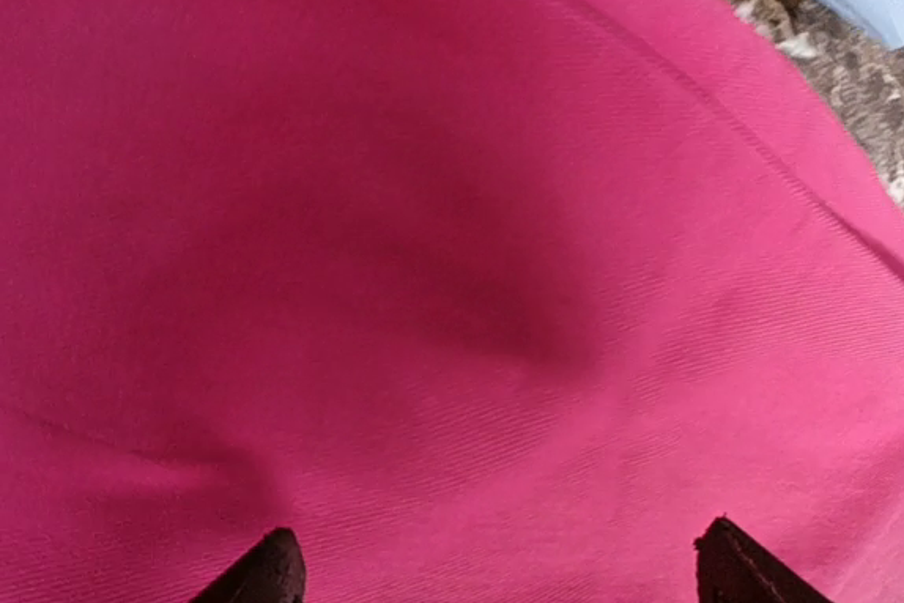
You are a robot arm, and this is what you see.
- Would lining up on the magenta cloth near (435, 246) mean heading right?
- No
- How far does the hand need to go straight ahead to be even with the magenta cloth (inches)?
- 1.5 inches forward.
